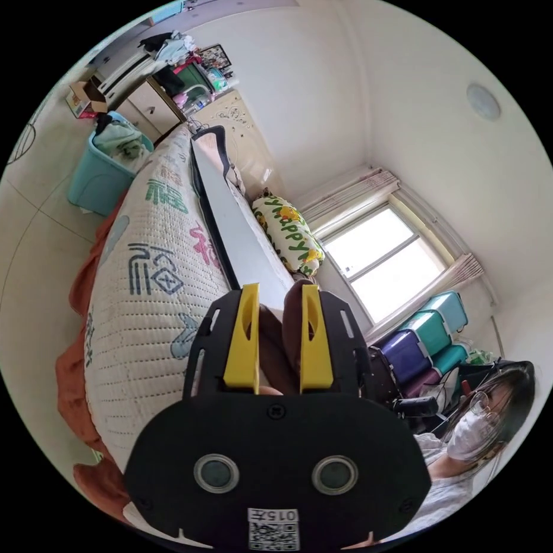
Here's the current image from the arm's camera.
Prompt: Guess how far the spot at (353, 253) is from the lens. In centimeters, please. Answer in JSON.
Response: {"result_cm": 238.5}

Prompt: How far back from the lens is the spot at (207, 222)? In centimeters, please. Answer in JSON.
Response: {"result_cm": 35.1}

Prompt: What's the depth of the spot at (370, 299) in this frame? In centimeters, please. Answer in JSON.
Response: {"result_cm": 208.2}

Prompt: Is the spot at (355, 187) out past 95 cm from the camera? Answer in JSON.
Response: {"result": true}

